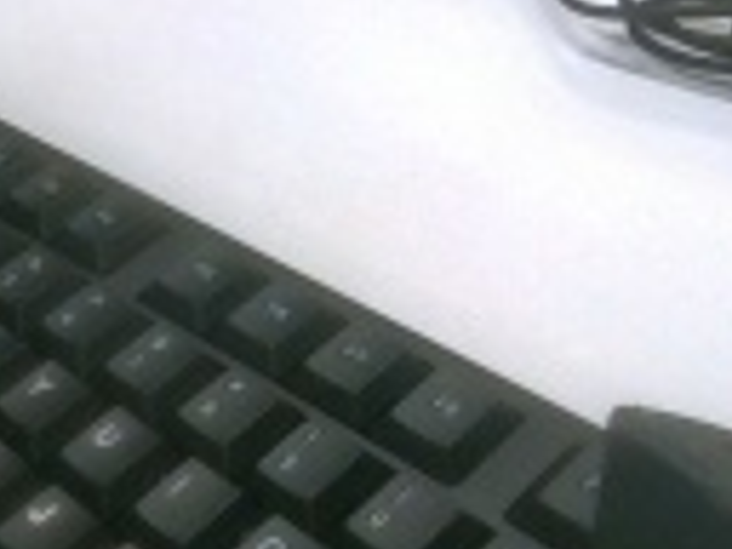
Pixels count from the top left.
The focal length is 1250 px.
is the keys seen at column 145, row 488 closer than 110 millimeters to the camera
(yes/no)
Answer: No
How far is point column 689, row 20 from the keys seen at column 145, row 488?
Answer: About 198 millimeters apart.
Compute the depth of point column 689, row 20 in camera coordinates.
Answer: I'd estimate 335 millimeters.
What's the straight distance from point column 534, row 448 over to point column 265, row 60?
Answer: I'd say 168 millimeters.
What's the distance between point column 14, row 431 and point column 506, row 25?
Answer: Around 188 millimeters.
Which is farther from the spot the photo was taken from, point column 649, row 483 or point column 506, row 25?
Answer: The more distant is point column 506, row 25.
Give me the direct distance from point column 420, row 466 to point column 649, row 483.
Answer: They're about 109 millimeters apart.
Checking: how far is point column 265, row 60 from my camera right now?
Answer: Looks like 341 millimeters.
